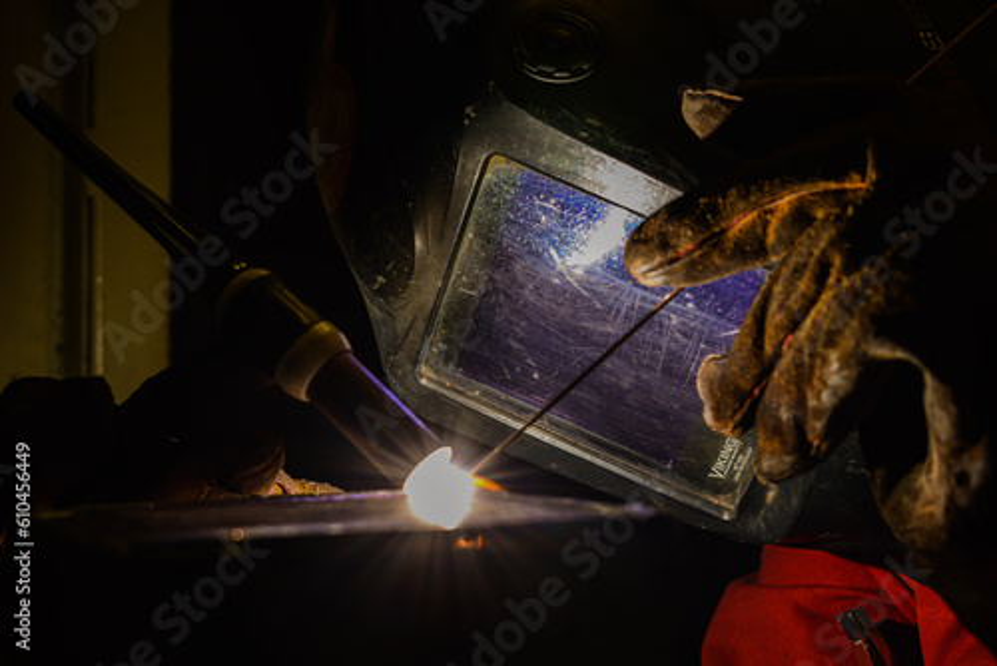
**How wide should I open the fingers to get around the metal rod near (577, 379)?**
0.3 cm

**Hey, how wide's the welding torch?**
2.5 cm

